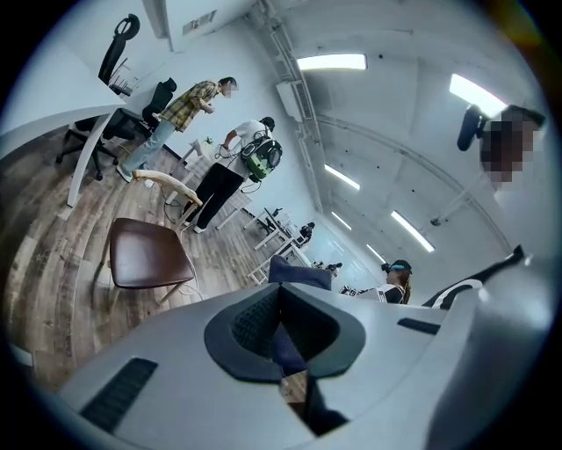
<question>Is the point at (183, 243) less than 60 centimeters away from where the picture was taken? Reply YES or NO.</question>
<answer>NO.</answer>
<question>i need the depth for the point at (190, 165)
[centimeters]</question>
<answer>117.1 centimeters.</answer>
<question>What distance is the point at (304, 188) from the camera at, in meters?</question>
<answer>5.157 meters.</answer>
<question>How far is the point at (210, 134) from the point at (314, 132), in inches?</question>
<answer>101.6 inches.</answer>
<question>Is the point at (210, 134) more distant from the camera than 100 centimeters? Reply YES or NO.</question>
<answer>YES.</answer>
